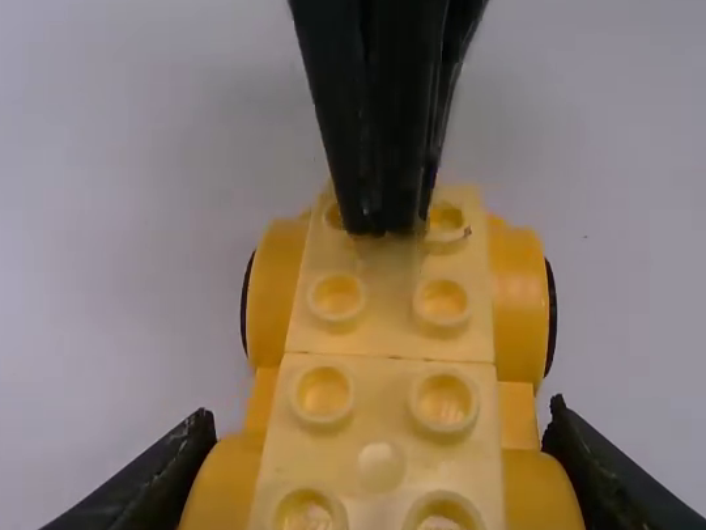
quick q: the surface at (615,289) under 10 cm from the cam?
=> no
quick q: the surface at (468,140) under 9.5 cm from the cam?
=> no
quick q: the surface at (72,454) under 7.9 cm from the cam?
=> no
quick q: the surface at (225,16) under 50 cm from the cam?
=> yes
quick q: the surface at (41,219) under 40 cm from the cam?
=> yes
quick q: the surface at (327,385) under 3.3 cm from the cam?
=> no
